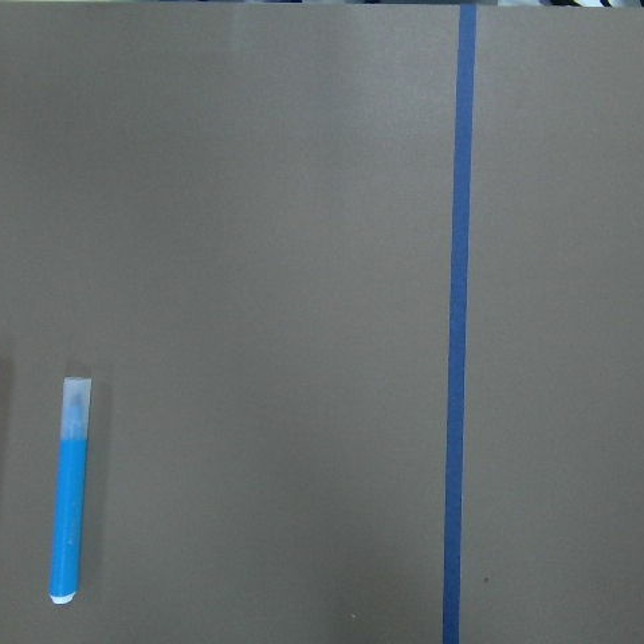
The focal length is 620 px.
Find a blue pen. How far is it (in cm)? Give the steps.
Pixel: (77, 388)
Edge pixels: (63, 603), (77, 377)
Size in the image = √((77 − 63)² + (603 − 377)²) = 226 px
Physical size ≈ 13.3 cm
Depth = focal length × physical size / size in the image = 620 × 13.3 / 226 = 36.5 cm
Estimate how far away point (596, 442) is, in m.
0.375
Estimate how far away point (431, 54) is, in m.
0.368
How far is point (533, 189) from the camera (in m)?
0.371
